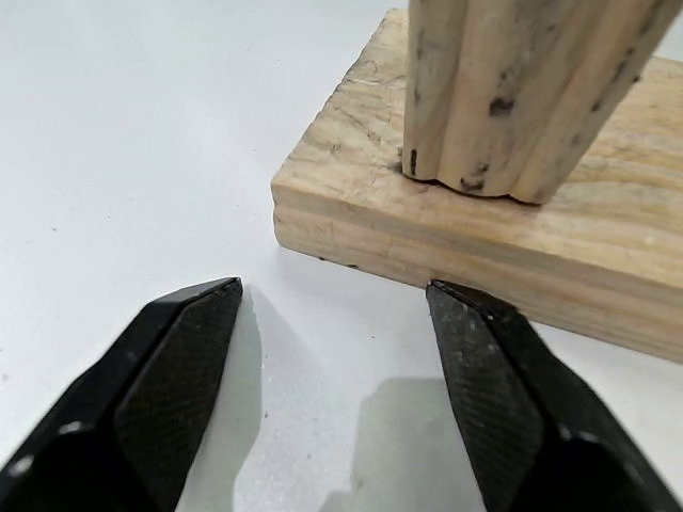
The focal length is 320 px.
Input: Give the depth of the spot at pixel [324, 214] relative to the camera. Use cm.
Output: 9.4
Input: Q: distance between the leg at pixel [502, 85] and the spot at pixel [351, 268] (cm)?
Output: 6.5
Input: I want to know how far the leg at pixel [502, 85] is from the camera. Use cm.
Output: 6.2
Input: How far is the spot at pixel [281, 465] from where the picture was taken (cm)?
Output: 7.9
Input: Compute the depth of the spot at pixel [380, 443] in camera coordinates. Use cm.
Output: 8.2
